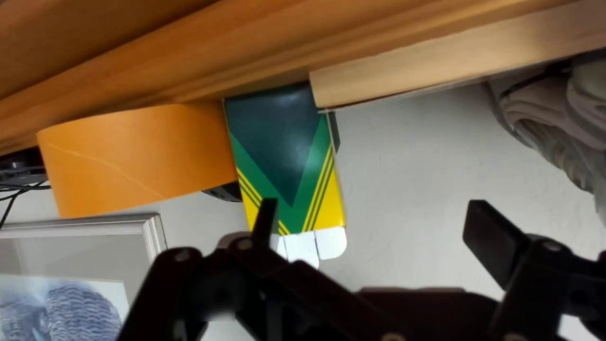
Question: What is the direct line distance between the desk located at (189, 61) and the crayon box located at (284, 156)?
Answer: approx. 7.0 cm

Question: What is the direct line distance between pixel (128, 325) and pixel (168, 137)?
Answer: approx. 11.6 cm

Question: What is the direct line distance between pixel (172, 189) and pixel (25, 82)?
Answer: approx. 15.0 cm

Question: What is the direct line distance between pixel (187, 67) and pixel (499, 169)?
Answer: approx. 31.5 cm

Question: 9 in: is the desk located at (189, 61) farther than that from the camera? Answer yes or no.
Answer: no

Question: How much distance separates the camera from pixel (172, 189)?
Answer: approx. 18.0 cm

